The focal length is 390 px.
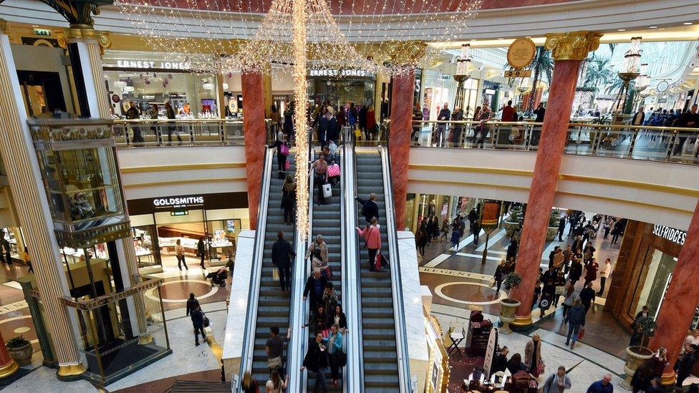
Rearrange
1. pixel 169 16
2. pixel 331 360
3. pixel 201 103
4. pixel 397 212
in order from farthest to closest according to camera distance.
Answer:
pixel 201 103 → pixel 397 212 → pixel 169 16 → pixel 331 360

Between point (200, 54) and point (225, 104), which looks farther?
point (225, 104)

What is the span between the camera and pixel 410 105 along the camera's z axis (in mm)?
12586

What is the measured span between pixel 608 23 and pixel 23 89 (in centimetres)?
1436

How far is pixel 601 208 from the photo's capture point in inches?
415

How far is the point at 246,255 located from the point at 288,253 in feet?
6.92

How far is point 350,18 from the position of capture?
1194 centimetres

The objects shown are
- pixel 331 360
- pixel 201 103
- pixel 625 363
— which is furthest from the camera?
pixel 201 103

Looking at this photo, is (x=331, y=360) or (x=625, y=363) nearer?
(x=331, y=360)

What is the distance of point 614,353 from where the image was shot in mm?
10031

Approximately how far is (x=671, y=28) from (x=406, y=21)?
672 centimetres

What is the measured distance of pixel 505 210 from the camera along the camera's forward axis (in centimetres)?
2227

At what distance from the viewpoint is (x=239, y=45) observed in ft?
39.8

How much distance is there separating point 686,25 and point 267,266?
1101 cm

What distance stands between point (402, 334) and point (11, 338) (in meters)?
10.2

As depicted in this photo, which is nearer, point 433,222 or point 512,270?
point 512,270

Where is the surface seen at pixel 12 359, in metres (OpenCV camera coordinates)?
(-7.48, 3.62, 8.61)

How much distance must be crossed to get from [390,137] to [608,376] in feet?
28.3

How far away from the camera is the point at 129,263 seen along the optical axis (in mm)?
9477

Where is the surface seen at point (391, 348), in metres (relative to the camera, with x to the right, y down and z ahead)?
(0.84, 3.06, 7.82)

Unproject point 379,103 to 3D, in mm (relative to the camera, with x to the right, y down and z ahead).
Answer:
(1531, -4797, 19984)

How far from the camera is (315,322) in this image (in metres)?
7.15

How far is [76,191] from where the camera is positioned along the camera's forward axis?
8.08m
